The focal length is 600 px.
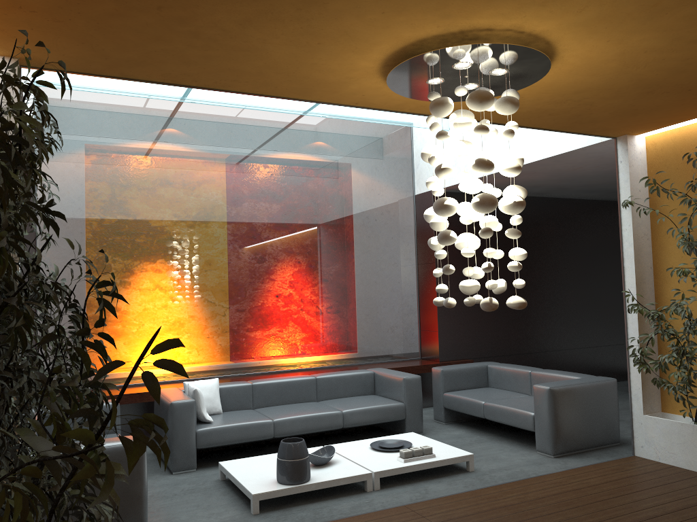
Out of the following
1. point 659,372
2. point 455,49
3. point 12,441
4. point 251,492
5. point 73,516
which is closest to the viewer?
point 12,441

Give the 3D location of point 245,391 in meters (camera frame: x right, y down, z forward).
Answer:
(-1.11, 1.41, 6.51)

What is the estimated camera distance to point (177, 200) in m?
7.40

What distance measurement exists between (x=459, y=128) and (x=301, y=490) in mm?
2908

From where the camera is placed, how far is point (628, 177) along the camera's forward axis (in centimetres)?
564

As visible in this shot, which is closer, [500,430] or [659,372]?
[659,372]

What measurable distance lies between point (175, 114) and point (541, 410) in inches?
213

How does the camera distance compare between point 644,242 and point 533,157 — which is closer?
point 644,242

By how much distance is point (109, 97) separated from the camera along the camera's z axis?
7119 millimetres

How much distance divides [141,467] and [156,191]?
407cm

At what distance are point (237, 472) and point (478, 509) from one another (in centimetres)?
197

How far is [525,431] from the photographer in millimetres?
6687

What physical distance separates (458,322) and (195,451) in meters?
4.30

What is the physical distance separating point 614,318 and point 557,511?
21.1 feet

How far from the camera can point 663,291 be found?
5588 mm

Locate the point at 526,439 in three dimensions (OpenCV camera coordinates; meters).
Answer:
(1.87, 1.88, 6.36)

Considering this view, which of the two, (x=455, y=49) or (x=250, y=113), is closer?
(x=455, y=49)

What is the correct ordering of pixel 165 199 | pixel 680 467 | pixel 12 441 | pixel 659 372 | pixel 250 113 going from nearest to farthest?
pixel 12 441
pixel 680 467
pixel 659 372
pixel 165 199
pixel 250 113

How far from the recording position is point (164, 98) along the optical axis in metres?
6.49

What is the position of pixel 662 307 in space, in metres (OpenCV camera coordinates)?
(2.66, 0.39, 5.11)

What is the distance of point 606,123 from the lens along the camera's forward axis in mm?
5233

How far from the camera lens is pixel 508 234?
3.54 m

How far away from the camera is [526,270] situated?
30.1 feet
